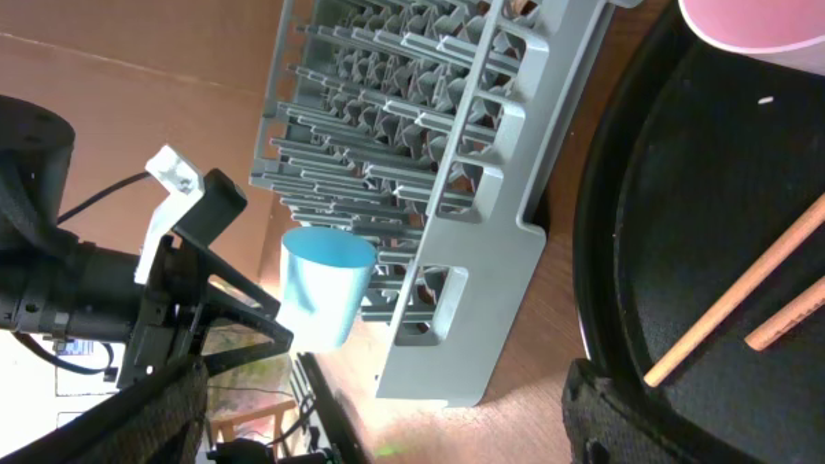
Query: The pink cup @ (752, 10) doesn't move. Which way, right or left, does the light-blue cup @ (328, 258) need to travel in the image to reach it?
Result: right
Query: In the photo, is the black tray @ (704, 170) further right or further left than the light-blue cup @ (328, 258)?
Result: right
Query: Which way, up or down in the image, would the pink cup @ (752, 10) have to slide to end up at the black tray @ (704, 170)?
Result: down
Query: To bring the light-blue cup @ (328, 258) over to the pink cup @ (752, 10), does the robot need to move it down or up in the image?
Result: up
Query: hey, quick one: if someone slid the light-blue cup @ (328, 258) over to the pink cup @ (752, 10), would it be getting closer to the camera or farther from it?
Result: closer
